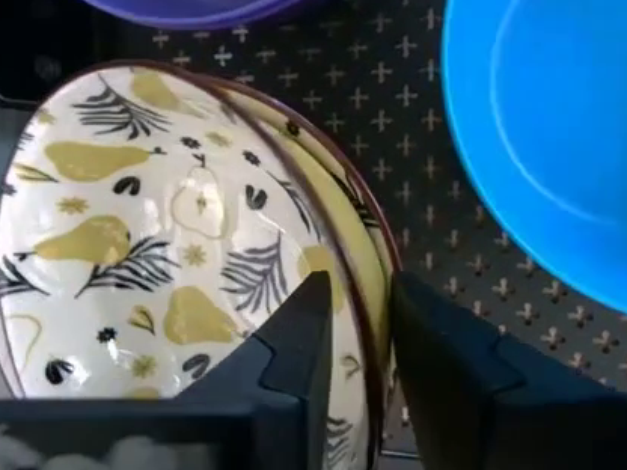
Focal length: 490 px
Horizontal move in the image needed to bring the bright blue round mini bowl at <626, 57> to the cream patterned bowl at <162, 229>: left.
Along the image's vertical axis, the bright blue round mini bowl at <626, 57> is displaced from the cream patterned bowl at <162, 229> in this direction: up.
